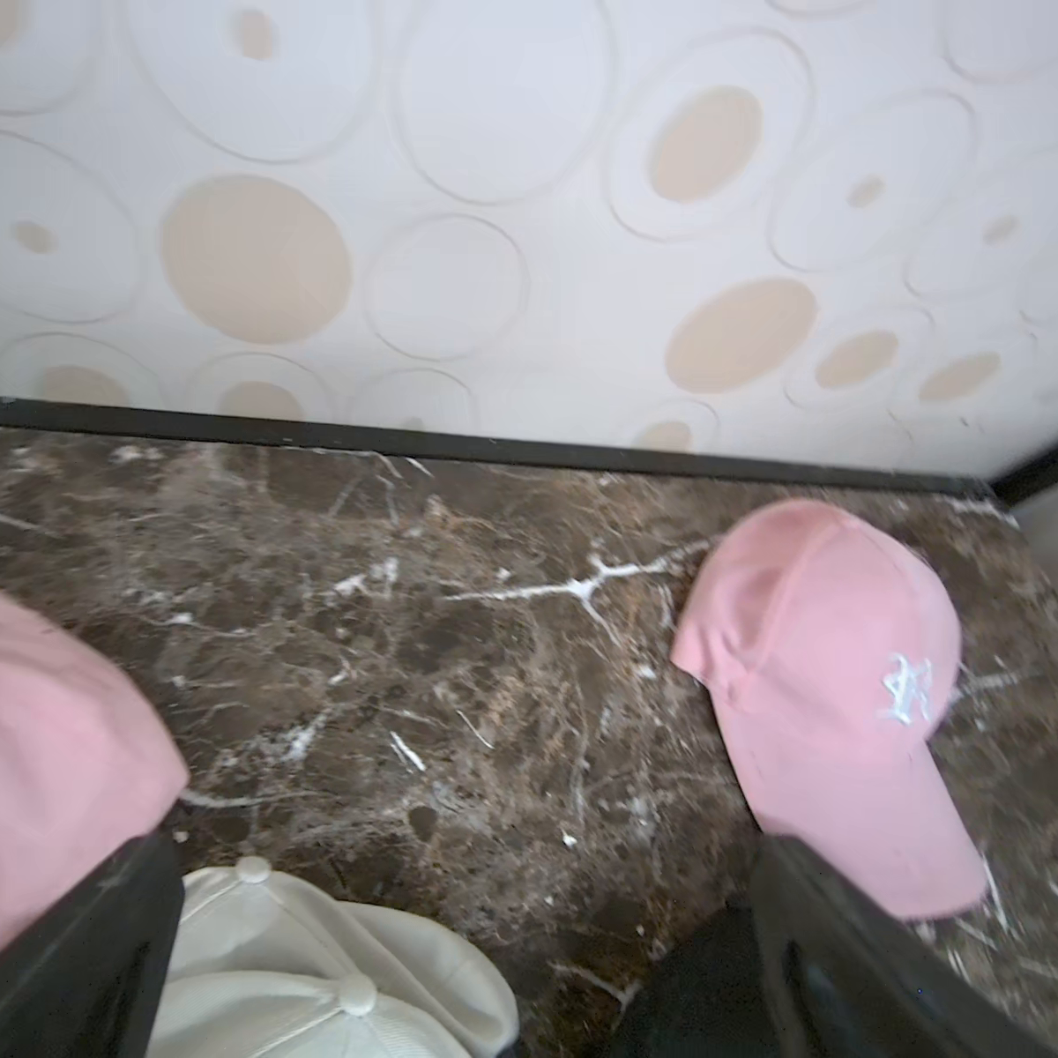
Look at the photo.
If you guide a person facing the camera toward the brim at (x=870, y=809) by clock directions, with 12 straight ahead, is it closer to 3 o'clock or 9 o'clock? 9 o'clock
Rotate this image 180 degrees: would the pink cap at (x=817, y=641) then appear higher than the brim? No
